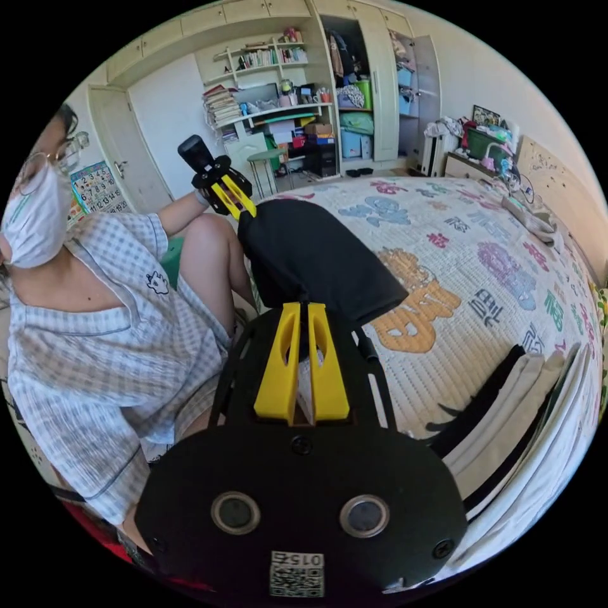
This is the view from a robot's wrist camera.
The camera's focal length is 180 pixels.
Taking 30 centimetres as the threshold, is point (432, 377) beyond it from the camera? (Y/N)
N.
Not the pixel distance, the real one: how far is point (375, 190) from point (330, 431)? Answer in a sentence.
A string stretched from point (375, 190) to point (330, 431) would measure 59.8 centimetres.
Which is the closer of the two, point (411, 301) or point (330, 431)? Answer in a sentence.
When point (411, 301) and point (330, 431) are compared by distance to the camera, the closer is point (330, 431).
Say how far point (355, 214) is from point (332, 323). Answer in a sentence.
The actual distance between point (355, 214) and point (332, 323) is close to 36.8 centimetres.
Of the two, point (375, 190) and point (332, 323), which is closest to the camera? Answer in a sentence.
Of point (375, 190) and point (332, 323), the camera is closer to point (332, 323).
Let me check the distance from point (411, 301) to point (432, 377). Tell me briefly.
Straight-line distance, point (411, 301) to point (432, 377): 10.8 centimetres.
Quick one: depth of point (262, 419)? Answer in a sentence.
Along the camera's viewing axis, point (262, 419) is 5.8 centimetres out.
